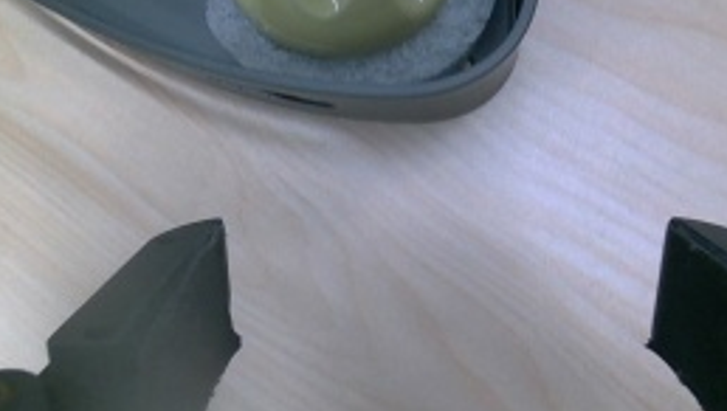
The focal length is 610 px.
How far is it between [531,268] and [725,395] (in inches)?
3.92

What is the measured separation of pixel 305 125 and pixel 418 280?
5.8 centimetres

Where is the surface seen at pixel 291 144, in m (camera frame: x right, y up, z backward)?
(-0.022, 0.018, -0.190)

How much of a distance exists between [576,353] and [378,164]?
0.08 m

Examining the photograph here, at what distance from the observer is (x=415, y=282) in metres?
0.18

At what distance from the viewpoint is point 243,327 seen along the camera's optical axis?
0.19 metres

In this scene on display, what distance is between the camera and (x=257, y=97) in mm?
189

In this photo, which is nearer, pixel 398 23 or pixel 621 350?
pixel 398 23

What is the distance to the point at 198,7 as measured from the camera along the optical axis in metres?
0.19

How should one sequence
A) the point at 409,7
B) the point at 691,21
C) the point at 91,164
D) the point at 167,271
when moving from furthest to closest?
the point at 91,164, the point at 691,21, the point at 409,7, the point at 167,271

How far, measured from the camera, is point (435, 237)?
183mm

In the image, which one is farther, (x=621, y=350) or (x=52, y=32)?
(x=52, y=32)

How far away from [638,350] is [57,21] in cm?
20.7

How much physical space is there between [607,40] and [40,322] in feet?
0.64

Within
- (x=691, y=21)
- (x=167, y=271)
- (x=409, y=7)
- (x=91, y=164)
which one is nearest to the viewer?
(x=167, y=271)

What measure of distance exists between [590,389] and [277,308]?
96 millimetres

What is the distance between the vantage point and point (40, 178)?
0.20 m

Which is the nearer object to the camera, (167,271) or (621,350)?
(167,271)

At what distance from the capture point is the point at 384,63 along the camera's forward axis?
15.8 centimetres

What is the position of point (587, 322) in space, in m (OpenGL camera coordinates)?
(0.066, -0.034, -0.176)

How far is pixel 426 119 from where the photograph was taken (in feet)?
0.58

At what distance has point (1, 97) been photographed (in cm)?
20.4

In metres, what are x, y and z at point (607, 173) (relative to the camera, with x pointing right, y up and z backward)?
(0.071, 0.009, -0.176)
